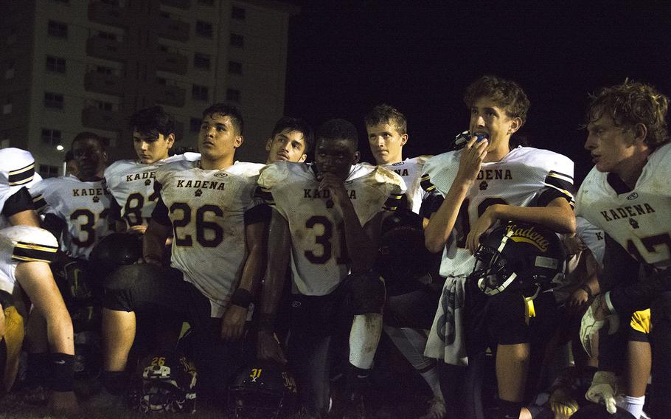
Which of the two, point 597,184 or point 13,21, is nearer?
point 597,184

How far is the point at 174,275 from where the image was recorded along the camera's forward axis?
14.6 ft

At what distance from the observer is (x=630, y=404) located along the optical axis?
10.8ft

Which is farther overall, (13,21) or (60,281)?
(13,21)

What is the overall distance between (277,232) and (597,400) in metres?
1.95

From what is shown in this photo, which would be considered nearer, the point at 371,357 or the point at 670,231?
the point at 670,231

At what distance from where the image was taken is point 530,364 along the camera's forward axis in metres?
3.57

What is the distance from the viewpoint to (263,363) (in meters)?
4.09

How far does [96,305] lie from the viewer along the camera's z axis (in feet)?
15.7

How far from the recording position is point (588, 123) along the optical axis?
344 cm

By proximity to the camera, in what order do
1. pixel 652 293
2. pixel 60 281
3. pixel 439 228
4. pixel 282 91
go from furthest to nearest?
pixel 282 91 > pixel 60 281 > pixel 439 228 > pixel 652 293

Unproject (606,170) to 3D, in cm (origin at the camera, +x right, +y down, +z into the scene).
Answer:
(117, -17, 329)

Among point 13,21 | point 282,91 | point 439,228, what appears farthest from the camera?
point 282,91

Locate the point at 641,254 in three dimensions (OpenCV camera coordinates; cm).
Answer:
(130, 19, 324)

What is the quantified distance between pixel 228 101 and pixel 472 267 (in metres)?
30.3

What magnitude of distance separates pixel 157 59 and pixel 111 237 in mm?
26937

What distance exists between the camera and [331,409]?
4.10 m

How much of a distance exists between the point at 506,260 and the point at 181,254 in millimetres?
1998

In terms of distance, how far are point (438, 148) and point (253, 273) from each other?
8.36 metres

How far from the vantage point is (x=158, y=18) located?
3061 cm

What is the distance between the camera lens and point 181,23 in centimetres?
3131

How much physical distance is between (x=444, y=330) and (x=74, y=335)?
89.7 inches

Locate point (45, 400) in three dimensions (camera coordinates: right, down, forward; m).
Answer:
(-1.59, 1.05, 4.20)
